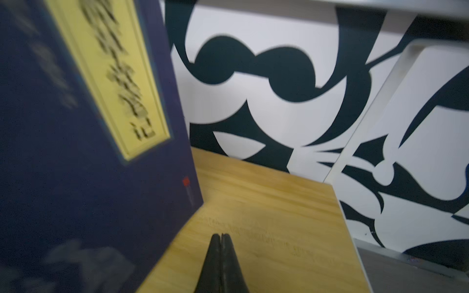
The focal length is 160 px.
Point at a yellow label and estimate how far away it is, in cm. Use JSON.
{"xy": [98, 26], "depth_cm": 7.4}
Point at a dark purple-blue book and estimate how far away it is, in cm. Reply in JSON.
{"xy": [100, 190], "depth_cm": 9.4}
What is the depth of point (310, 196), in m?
0.198
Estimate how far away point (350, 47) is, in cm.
23.9
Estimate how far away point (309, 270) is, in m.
0.136
